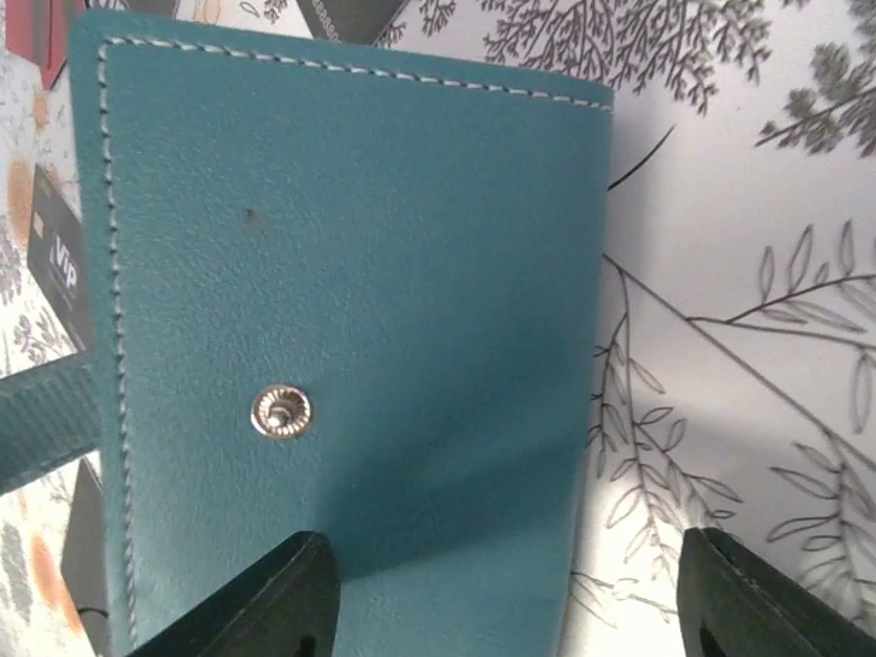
In a pixel editor, which arrow, right or left, would you hold to drag a marker placed on the metal snap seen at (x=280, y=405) over to the thin card seen at (x=54, y=234)?
A) right
B) left
B)
Suppose a bug flipped the camera feed horizontally. Would the metal snap then show up to the left or right of the thin card seen at (x=54, y=234)?
A) right
B) left
B)
Cutting away the image from the bottom up, is the metal snap gone before the thin card seen at (x=54, y=234)?
A) yes
B) no
A)
Which of the metal snap or the thin card seen at (x=54, y=234) sits with a smaller gap to the image's lower border?
A) the thin card
B) the metal snap
B)
If a portrait-mode effect kept the foreground crisp and blurred the background, which of the thin card seen at (x=54, y=234) or the metal snap would end up blurrier?
A) the thin card
B) the metal snap
A)
